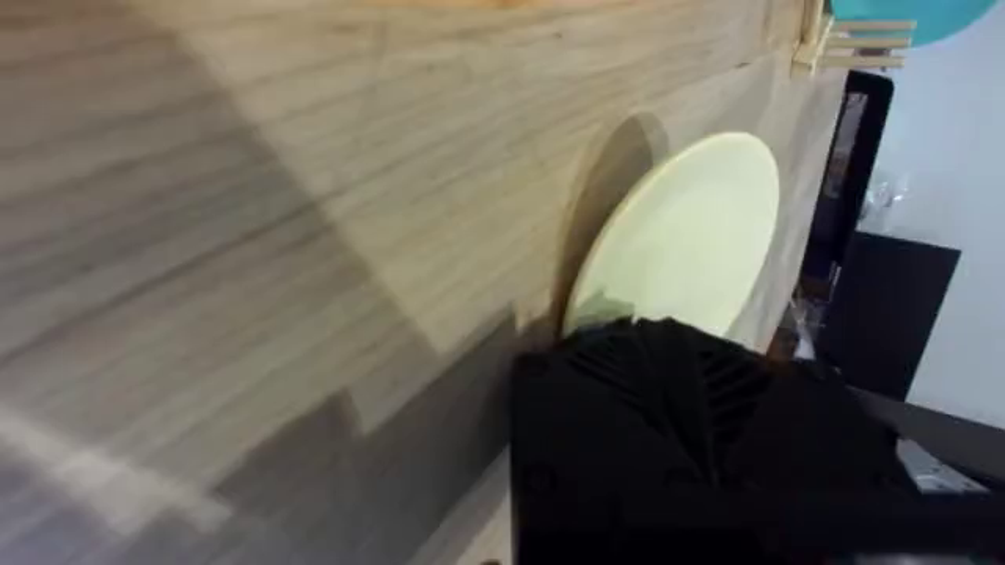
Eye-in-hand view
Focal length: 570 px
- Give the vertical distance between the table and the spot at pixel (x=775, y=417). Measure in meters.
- Its height is 0.07 m.
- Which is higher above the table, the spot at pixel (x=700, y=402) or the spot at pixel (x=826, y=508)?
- It's the spot at pixel (x=826, y=508).
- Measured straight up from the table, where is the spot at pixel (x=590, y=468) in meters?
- It's 0.04 m up.
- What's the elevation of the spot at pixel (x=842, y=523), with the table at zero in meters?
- It's 0.08 m up.
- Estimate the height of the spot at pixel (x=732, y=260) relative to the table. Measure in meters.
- It's 0.04 m up.
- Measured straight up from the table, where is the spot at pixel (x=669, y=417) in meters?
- Its height is 0.05 m.
